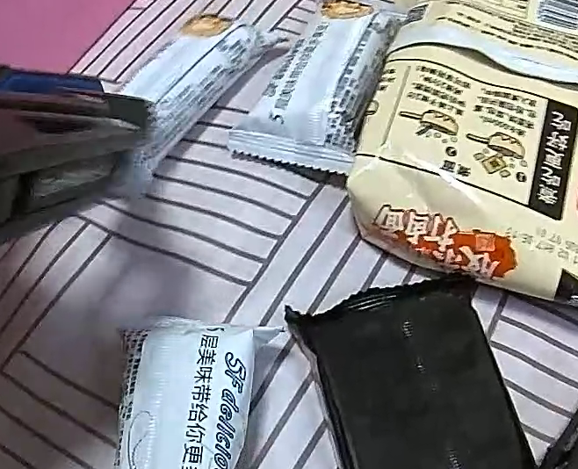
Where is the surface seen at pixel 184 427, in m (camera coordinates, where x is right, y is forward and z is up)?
(-0.022, 0.134, -0.041)

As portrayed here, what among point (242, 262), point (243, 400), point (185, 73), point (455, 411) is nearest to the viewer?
point (243, 400)

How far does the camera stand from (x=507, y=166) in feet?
0.649

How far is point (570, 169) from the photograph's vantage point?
0.198 meters

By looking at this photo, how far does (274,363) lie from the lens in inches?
7.72

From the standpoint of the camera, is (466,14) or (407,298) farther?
(466,14)

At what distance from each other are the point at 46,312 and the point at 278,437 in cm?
9.2

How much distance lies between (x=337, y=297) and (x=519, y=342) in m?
0.060

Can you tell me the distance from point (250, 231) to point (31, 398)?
9.3cm

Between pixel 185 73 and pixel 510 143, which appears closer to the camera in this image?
pixel 510 143

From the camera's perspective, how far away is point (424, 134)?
20.4cm

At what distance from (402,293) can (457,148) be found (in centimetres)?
4.9

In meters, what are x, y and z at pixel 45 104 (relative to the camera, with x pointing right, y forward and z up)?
(-0.055, 0.144, 0.032)

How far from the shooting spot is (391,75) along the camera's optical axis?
0.218 m

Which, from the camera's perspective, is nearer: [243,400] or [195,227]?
[243,400]

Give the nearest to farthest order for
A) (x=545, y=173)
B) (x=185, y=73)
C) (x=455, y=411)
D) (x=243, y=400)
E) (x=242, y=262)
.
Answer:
1. (x=243, y=400)
2. (x=455, y=411)
3. (x=545, y=173)
4. (x=242, y=262)
5. (x=185, y=73)

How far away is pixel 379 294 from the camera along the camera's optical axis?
19.5cm

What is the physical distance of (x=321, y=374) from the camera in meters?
0.182

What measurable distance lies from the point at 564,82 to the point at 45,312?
19.6cm

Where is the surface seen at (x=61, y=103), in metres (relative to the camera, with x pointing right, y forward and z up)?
(-0.053, 0.149, 0.033)

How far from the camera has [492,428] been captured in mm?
173

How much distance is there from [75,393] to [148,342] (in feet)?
0.205

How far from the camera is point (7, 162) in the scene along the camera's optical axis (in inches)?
4.31
